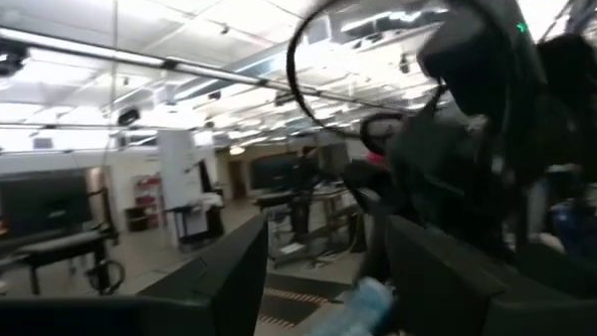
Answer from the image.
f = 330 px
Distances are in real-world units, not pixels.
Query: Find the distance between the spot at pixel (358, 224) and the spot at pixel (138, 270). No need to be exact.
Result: 3.2 metres
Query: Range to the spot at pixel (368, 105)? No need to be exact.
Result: 5.2 metres
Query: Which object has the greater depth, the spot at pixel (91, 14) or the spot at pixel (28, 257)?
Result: the spot at pixel (91, 14)
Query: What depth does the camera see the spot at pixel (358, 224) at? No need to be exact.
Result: 4.4 metres
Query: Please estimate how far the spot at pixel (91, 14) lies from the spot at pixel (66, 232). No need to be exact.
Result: 2.0 metres
